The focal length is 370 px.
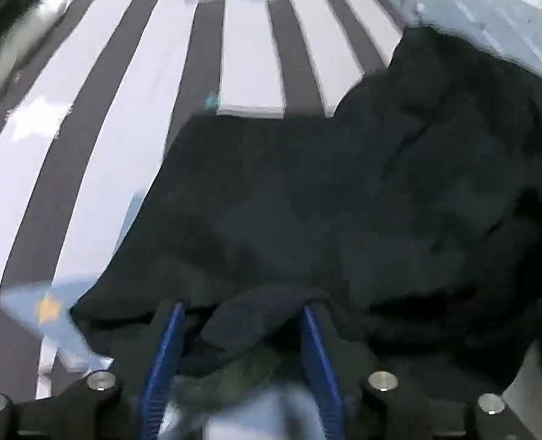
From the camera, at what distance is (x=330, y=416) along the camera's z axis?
0.249ft

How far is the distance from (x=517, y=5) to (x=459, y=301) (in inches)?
47.91

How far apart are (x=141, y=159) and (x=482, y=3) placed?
94.8 cm

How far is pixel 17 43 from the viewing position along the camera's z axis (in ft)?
1.039

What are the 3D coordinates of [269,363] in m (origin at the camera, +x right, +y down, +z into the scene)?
(0.000, 0.080, 0.197)

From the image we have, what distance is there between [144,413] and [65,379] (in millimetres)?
145

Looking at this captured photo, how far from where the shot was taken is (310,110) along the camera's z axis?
330mm

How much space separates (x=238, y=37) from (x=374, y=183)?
10.73 inches

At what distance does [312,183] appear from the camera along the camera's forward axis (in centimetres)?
22.9

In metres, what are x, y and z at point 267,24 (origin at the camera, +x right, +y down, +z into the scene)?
(-0.001, -0.249, 0.428)

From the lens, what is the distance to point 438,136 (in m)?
0.238

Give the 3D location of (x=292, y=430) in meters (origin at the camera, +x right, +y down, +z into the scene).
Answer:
(0.013, 0.113, 0.177)

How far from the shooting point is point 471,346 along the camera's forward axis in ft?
0.584

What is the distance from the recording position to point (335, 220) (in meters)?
0.214

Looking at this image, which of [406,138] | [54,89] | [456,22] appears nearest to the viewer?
[406,138]

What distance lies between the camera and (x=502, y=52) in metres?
0.556

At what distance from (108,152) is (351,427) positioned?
0.267 m

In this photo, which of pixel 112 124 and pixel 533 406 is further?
pixel 112 124

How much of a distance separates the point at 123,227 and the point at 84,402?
0.183 meters

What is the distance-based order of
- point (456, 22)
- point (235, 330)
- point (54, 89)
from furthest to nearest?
point (456, 22), point (54, 89), point (235, 330)

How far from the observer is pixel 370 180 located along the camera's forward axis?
0.232 meters

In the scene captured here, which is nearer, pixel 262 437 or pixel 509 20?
pixel 262 437

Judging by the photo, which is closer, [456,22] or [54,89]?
[54,89]
